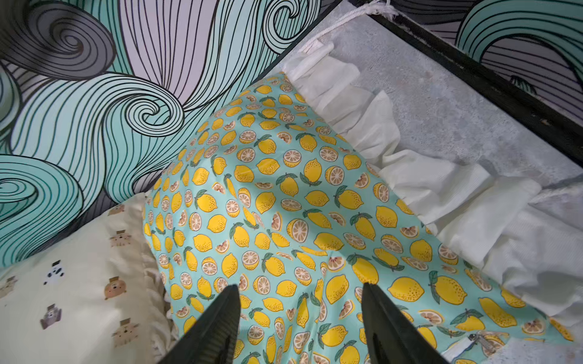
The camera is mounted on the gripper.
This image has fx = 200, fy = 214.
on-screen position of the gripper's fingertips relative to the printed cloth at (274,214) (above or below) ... below
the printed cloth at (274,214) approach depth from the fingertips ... 4 inches
